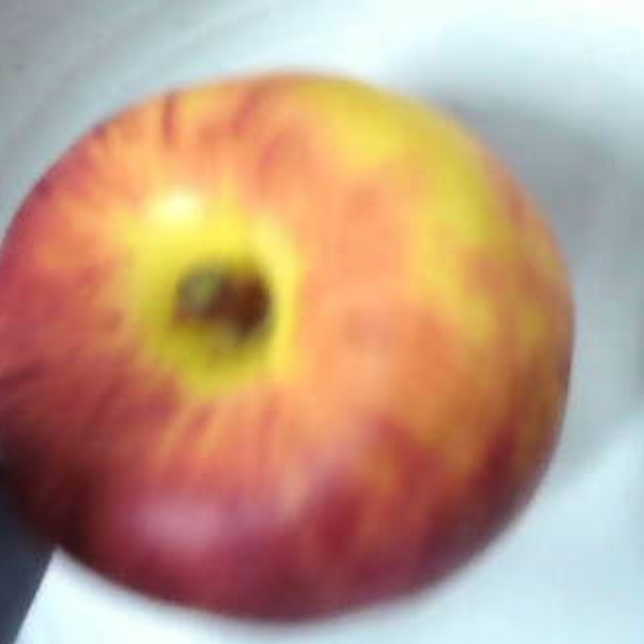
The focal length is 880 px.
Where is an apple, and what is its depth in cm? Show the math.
Position in the image: (271, 364)
Opposite edges: (210, 609), (343, 79)
Size in the image = sqrt((343 - 210)**2 + (609 - 79)**2) = 546 px
Actual size ~ 5.9 cm
Depth = focal length * actual size / size in the image = 880 * 5.9 / 546 = 9.5 cm
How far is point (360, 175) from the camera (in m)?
0.092
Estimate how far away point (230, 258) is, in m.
0.094
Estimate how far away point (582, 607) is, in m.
0.141
